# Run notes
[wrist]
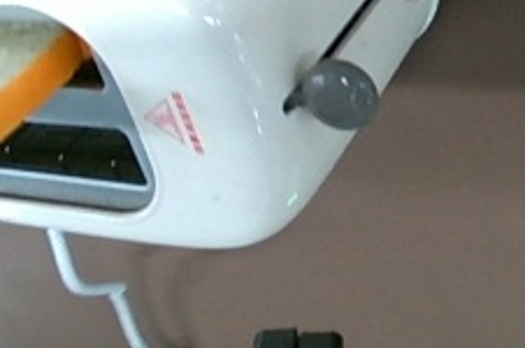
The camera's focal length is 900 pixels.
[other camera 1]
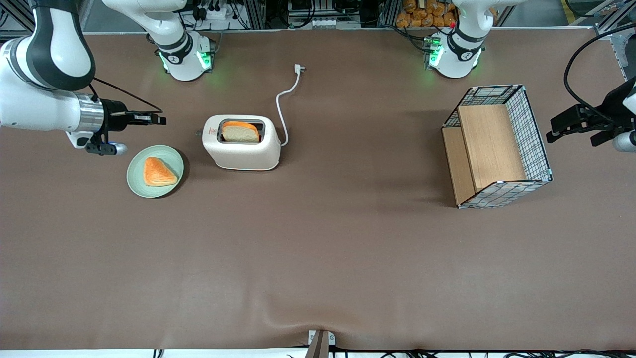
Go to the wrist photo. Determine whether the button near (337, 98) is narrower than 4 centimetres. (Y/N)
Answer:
Y
